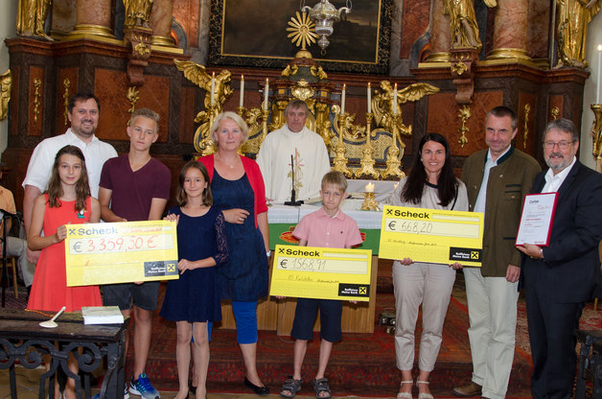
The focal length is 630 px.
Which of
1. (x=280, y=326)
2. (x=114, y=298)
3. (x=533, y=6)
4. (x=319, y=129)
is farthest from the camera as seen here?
(x=533, y=6)

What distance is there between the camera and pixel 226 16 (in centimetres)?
1026

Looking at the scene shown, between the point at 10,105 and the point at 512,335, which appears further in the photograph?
the point at 10,105

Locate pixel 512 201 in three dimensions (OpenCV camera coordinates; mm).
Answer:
(1345, 15, 3992)

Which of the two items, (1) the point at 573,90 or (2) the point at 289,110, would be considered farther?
(1) the point at 573,90

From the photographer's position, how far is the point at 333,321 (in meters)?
4.19

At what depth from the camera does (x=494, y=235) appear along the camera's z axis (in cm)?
403

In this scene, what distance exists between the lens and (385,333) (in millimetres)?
5499

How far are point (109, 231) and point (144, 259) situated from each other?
0.25 metres

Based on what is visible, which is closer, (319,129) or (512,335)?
(512,335)

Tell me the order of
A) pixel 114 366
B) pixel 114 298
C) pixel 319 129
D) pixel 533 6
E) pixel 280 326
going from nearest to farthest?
1. pixel 114 366
2. pixel 114 298
3. pixel 280 326
4. pixel 319 129
5. pixel 533 6

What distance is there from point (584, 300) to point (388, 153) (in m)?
3.90

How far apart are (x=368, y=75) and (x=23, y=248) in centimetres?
609

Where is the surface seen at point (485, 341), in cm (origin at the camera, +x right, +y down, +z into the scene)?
(123, 95, 420)

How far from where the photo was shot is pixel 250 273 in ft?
13.4

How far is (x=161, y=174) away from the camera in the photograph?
396cm

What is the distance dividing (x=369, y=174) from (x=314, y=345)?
264 centimetres

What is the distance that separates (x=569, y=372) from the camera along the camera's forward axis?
377cm

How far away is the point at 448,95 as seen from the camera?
29.9 feet

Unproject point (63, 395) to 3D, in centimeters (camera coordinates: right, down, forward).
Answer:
(-137, 113, 363)

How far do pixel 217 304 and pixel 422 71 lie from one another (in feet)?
21.1

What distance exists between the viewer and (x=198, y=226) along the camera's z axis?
3.84 metres

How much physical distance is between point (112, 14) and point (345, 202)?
5.46 m
